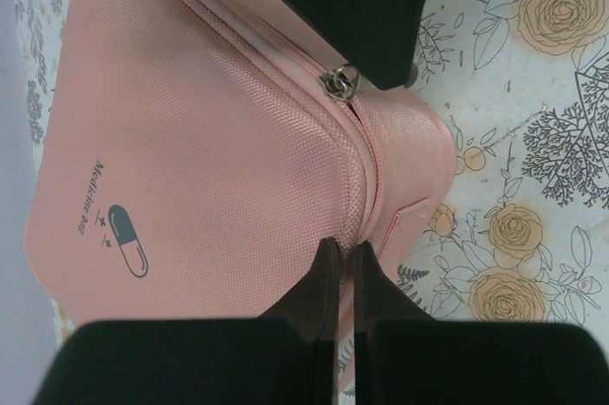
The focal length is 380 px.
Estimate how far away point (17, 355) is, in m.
0.523
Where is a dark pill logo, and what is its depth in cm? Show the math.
Pixel: (124, 231)
Opposite edges: (113, 206), (142, 277)
Size in the image = sqrt((142 - 113)^2 + (277 - 206)^2) = 77 px
Actual size ≈ 4.1 cm
Distance from the camera = focal length * actual size / size in the image = 380 * 4.1 / 77 = 20.2 cm
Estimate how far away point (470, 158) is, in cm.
19.8
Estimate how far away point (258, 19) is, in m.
0.141
